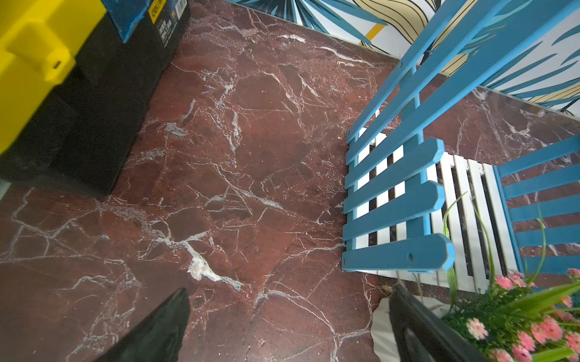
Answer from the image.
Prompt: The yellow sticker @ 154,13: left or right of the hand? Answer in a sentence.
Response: Horizontally, the yellow sticker @ 154,13 is offset from the gripper to the left.

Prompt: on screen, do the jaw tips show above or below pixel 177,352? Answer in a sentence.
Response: The jaw tips appear above pixel 177,352 in the image.

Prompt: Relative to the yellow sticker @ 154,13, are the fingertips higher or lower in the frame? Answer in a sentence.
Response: In the frame, the fingertips appear lower than the yellow sticker @ 154,13.

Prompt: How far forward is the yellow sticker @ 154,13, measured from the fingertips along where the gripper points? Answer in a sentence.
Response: Projected onto the approach axis, the distance from the fingertips to the yellow sticker @ 154,13 comes to 26.0 cm.

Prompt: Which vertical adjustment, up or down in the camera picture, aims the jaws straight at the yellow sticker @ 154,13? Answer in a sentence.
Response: In the wrist camera image, pointing straight at the yellow sticker @ 154,13 requires the gripper to move up.

